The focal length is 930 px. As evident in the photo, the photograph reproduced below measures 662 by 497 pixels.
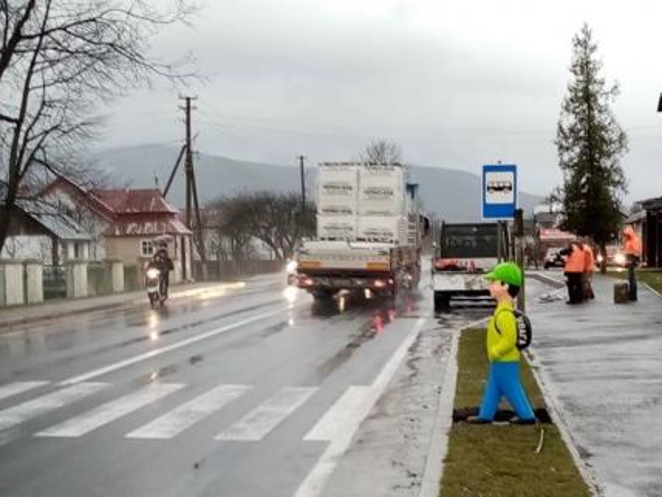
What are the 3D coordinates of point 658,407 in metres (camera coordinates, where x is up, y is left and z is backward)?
(-1.57, -3.22, -9.08)

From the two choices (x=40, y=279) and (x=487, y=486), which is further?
(x=40, y=279)

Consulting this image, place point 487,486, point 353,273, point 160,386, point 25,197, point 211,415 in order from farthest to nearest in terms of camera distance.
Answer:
point 25,197
point 353,273
point 160,386
point 211,415
point 487,486

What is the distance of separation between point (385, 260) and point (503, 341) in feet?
57.8

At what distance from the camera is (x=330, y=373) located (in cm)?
1237

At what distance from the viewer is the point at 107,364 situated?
13.8m

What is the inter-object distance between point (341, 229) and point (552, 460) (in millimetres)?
21535

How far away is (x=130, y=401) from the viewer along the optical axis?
10.3 m

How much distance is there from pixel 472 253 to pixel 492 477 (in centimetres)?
2001

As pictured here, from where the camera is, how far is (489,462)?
6765 millimetres

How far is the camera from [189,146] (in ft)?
183

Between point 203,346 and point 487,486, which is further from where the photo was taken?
point 203,346

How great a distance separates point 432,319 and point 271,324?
366cm

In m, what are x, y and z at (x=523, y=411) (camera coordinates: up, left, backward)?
(-1.41, -1.67, -8.05)

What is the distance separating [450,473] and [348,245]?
19483 millimetres

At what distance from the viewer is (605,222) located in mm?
49248

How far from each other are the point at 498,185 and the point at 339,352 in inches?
147

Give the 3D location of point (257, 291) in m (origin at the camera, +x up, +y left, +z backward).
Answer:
(-1.78, 3.01, -38.34)

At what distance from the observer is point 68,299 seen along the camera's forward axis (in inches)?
1278

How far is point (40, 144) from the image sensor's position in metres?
32.9

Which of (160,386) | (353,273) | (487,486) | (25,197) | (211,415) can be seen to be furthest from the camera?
(25,197)

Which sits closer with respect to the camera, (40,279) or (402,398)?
(402,398)

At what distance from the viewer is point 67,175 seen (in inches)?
1351
